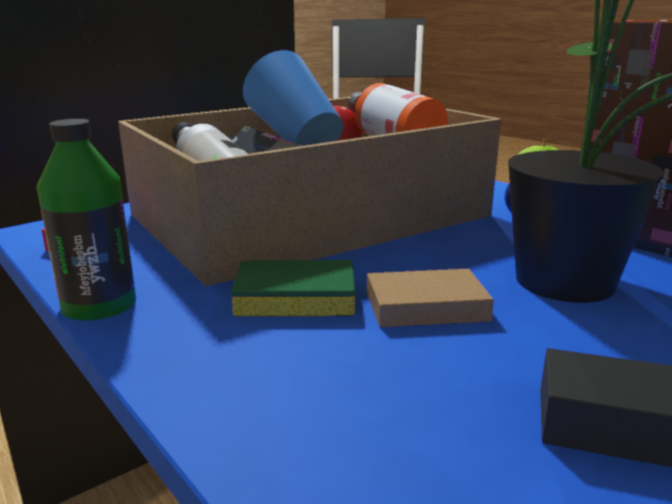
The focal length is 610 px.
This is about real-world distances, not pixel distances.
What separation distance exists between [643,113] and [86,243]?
21.51 inches

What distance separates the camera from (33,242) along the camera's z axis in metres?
0.68

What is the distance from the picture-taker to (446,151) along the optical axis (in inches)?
27.23

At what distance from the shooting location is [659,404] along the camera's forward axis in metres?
0.35

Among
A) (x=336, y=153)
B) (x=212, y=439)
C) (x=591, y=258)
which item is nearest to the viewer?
(x=212, y=439)

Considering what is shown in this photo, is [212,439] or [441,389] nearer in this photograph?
[212,439]

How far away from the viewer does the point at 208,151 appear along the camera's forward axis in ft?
2.09

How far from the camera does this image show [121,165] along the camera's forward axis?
3.514ft

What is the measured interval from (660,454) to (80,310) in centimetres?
43.5

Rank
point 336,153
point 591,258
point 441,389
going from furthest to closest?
point 336,153 > point 591,258 > point 441,389

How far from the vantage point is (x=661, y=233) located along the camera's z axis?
64.3 cm

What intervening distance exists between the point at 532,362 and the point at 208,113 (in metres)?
0.53

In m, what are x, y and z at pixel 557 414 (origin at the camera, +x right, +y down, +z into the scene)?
(0.129, 0.095, 0.362)

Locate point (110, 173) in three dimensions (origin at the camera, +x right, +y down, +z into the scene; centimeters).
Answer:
(-18.7, -6.5, 49.6)

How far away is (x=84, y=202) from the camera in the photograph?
47.6 cm

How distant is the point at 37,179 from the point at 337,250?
2.004ft

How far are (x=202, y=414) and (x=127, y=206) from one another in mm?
487

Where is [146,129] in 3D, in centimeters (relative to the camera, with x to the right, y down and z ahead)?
(-23.7, -15.3, 74.9)

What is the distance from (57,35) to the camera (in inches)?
37.15

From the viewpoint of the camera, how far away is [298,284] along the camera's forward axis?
1.712ft

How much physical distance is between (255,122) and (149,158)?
8.43 inches

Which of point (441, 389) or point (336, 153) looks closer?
point (441, 389)
